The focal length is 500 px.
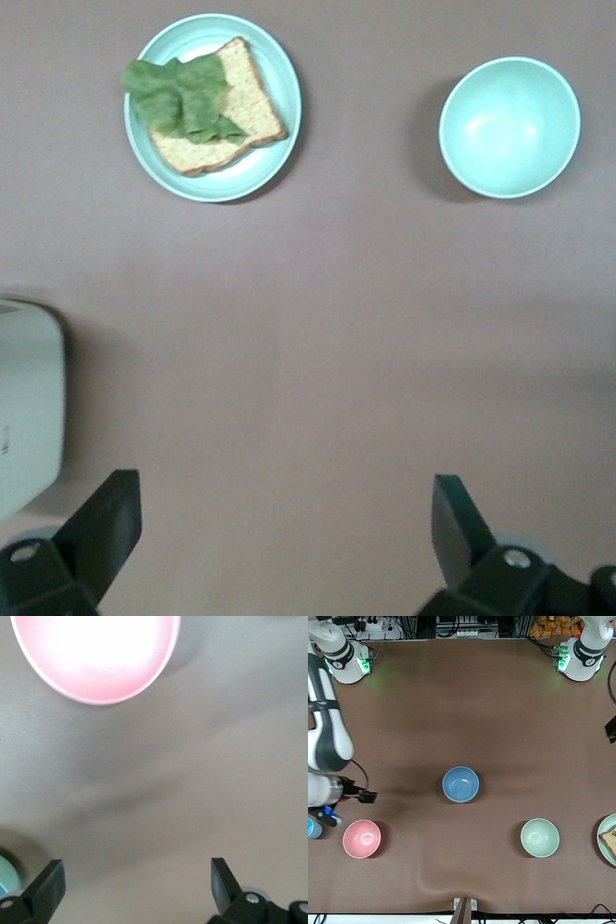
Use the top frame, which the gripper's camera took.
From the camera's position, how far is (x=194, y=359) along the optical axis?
620 millimetres

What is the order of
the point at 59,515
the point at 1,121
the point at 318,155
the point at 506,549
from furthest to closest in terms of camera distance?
the point at 59,515 → the point at 1,121 → the point at 318,155 → the point at 506,549

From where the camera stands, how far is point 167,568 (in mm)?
666

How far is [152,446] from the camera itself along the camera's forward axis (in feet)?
2.112

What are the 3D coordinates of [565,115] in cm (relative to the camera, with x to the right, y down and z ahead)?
(25.8, -19.4, 49.2)

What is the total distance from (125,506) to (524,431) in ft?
1.784

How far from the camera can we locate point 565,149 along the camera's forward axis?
19.35 inches

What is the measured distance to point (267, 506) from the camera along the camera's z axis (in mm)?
634

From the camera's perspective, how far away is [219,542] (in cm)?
65.0

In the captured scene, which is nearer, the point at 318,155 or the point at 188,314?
the point at 318,155

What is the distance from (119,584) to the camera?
0.679m

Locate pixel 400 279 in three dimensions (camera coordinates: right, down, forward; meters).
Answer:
(0.108, -0.033, 0.575)

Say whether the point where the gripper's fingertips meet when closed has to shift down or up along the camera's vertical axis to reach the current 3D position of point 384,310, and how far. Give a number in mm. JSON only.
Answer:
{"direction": "up", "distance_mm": 60}

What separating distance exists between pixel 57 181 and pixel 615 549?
81.0 centimetres

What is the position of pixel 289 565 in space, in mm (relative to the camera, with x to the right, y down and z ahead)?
(-24, 335, 641)

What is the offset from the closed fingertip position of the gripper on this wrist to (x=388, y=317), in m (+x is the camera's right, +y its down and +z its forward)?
(0.101, -0.053, 0.418)

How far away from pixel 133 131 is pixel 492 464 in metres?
0.571

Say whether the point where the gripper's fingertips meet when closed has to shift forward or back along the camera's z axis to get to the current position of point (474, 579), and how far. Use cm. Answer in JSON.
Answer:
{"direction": "back", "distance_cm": 6.5}

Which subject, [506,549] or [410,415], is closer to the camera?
[506,549]

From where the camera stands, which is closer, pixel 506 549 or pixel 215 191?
pixel 506 549

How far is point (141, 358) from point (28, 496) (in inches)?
8.05

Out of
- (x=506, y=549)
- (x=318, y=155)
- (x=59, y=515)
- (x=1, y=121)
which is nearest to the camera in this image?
(x=506, y=549)

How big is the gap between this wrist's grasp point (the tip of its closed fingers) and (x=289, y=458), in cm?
47.4

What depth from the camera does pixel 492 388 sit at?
1.895ft

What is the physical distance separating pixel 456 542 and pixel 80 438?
2.104ft

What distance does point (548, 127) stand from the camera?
509mm

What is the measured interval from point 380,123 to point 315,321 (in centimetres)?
23.7
